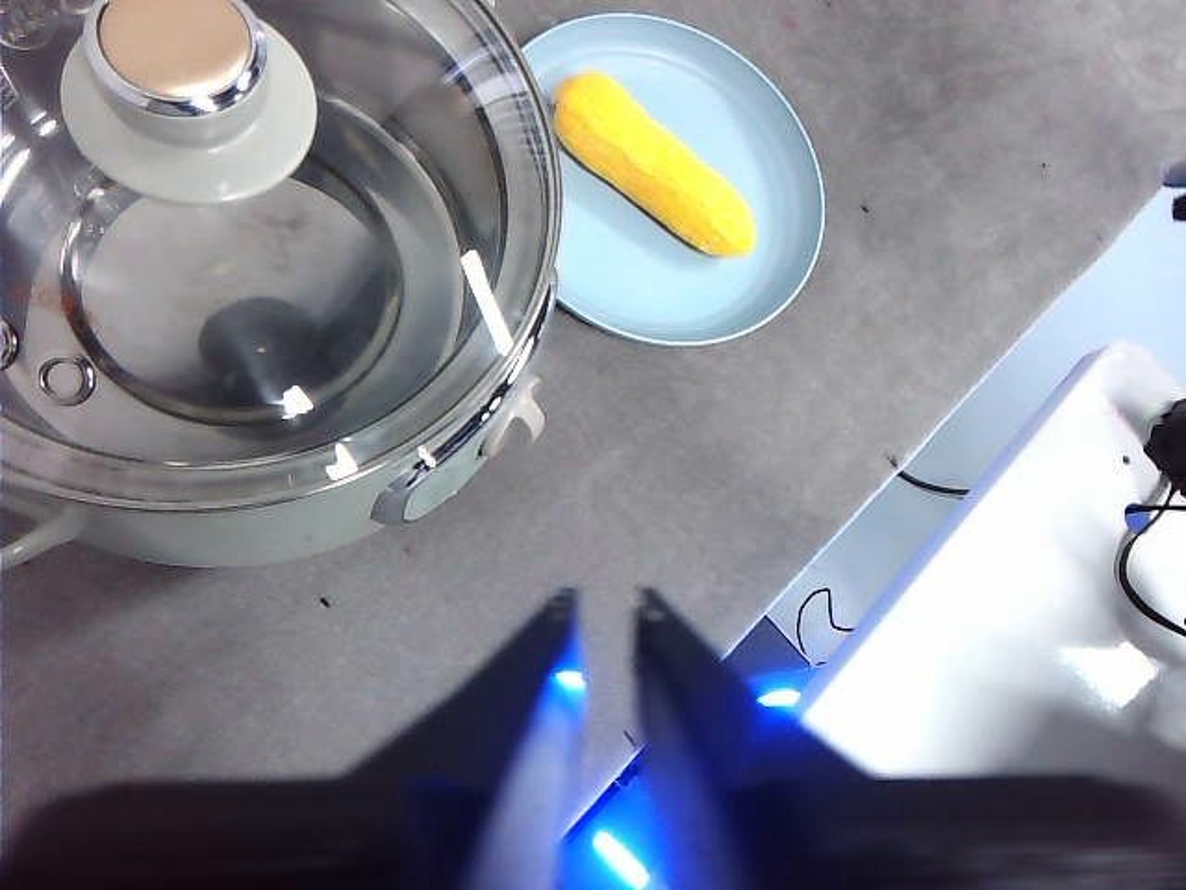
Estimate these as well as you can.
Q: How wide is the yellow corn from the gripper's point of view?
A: Close to 1.6 in.
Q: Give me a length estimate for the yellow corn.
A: Estimated 5.3 in.
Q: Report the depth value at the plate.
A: 18.3 in or so.
